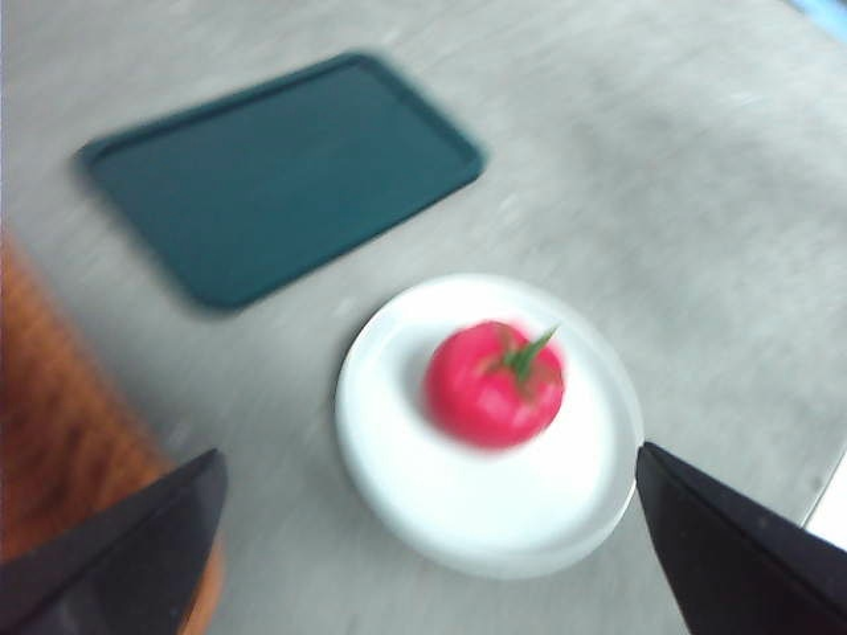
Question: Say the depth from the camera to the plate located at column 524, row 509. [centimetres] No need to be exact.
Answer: 35 cm.

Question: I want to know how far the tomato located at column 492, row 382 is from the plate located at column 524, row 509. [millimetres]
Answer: 81 mm.

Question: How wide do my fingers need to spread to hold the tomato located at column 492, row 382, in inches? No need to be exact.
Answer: 3 in.

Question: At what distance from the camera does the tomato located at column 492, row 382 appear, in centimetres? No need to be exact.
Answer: 33 cm.

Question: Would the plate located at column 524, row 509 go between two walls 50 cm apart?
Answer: Yes.

